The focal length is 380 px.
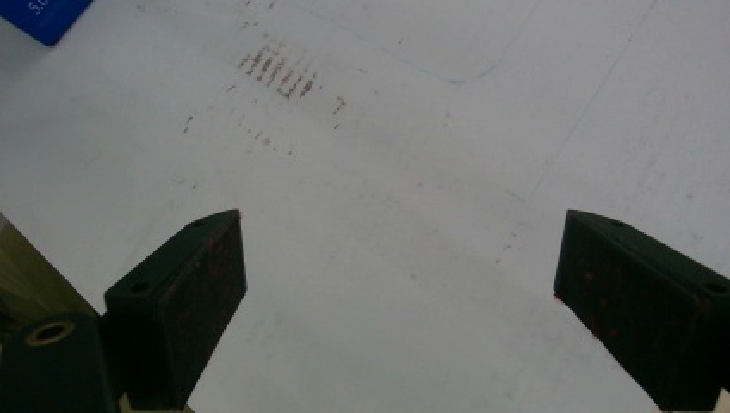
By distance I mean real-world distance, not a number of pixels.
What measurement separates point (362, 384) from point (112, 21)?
39.3 centimetres

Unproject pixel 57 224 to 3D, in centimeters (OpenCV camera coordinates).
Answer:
(-25.1, 1.5, 30.4)

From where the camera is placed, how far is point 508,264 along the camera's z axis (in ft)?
0.78

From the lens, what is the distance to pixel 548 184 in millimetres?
245

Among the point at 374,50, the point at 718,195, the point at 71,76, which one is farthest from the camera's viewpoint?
the point at 71,76

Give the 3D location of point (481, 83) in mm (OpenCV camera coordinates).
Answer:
(85, -89, 272)

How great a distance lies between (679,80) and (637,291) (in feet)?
0.84

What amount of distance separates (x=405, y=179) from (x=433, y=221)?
0.115 ft

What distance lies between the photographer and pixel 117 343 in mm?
64

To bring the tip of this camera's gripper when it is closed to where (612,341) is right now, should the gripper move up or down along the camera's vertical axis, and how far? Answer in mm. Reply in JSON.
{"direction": "down", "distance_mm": 23}

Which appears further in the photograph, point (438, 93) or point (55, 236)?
point (55, 236)

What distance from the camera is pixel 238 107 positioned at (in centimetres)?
30.3

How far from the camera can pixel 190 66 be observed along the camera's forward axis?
12.71 inches

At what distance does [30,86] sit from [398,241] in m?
0.38

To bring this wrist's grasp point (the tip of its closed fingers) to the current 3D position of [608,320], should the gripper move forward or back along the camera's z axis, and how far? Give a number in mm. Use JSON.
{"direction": "back", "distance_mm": 32}

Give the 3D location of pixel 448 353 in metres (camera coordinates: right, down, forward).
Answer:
(0.052, 0.091, 0.230)

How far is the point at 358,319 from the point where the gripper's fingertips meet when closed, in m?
0.15

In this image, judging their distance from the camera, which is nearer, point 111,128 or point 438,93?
point 438,93

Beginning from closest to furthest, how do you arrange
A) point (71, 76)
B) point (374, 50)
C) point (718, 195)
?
point (718, 195) < point (374, 50) < point (71, 76)

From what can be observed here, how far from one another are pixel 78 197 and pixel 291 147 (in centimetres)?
18.7

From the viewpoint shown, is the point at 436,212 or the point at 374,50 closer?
the point at 436,212

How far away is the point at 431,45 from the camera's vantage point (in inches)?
11.29

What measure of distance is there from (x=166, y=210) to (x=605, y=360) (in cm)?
31.5

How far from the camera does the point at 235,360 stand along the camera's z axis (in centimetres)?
25.1

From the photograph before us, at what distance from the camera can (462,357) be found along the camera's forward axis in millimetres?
228

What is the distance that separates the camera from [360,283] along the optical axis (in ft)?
0.82

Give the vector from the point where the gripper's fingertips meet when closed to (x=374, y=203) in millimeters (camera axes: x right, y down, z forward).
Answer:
(-2, -8, 150)
